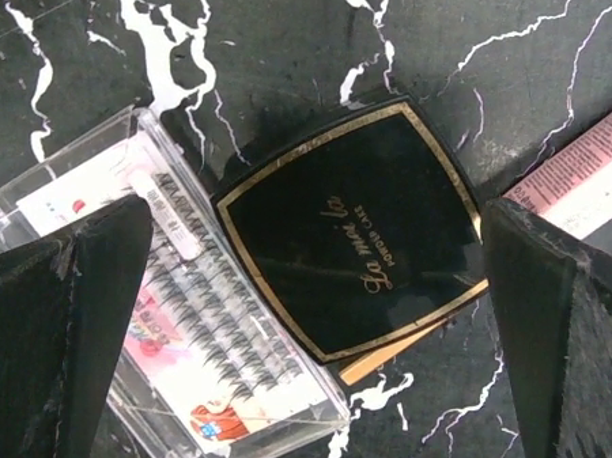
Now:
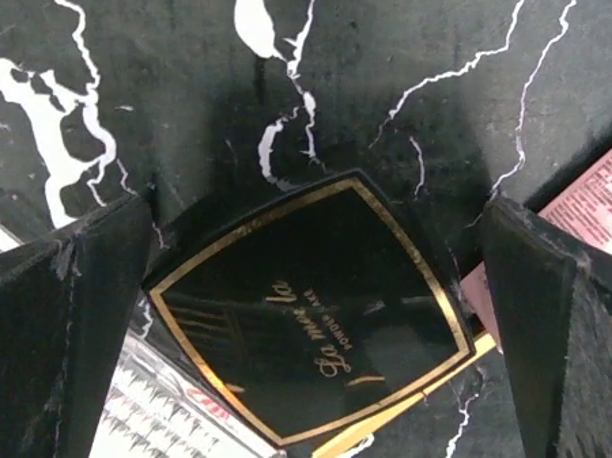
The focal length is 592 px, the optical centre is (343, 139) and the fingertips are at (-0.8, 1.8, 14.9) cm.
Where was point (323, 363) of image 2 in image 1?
[367, 279]
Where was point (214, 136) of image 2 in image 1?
[302, 74]
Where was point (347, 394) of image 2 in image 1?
[388, 312]
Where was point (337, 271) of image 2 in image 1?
[385, 189]
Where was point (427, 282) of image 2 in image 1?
[464, 204]
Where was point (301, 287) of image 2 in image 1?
[352, 203]
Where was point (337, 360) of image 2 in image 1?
[381, 277]
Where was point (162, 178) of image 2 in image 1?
[252, 109]
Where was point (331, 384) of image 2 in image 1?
[373, 301]
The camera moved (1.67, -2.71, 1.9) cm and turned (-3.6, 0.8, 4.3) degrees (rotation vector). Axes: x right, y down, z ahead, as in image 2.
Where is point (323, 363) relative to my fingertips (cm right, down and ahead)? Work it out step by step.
Match in image 1: (367, 279)
Lens distortion: small
Corrected for the turn = (367, 279) rotated by (3.6, -0.8, -4.3) degrees = (367, 238)
Shift in y = 238 - 363 = -125 px
Pixels from centre = 238 - 139 = 99 px
Depth = (focal length * move down - pixels from centre * move ahead) / shift = (592 * (-2.71) - 99 * 1.9) / (-125) = (-1604.32 - 188.1) / (-125) = -1792.42 / (-125) = 14.3 cm
Right of the camera = (x - centre x) * depth / focal length = (323 - 343) * 14.3 / 592 = -0.5 cm
Down from the camera = (y - centre y) * depth / focal length = (363 - 139) * 14.3 / 592 = 5.4 cm
Offset = (right, down, depth) - fingertips = (-0.5, 5.4, 14.3) - (-0.8, 1.8, 14.9) = (0.3, 3.6, -0.6) cm
Would closing now pinch that exact spot? no
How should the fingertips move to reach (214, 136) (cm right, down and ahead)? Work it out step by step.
Match in image 1: (302, 74)
Lens distortion: small
Corrected for the turn = (302, 74) rotated by (3.6, -0.8, -4.3) degrees = (287, 40)
Shift in y = 40 - 136 = -96 px
Pixels from centre = 40 - 139 = -99 px
Depth = (focal length * move down - pixels from centre * move ahead) / shift = (592 * (-2.71) - (-99) * 1.9) / (-96) = (-1604.32 - (-188.1)) / (-96) = -1416.22 / (-96) = 14.8 cm
Right of the camera = (x - centre x) * depth / focal length = (214 - 343) * 14.8 / 592 = -3.2 cm
Down from the camera = (y - centre y) * depth / focal length = (136 - 139) * 14.8 / 592 = -0.1 cm
Offset = (right, down, depth) - fingertips = (-3.2, -0.1, 14.8) - (-0.8, 1.8, 14.9) = (-2.4, -1.9, -0.1) cm
Would closing now pinch that exact spot? maybe
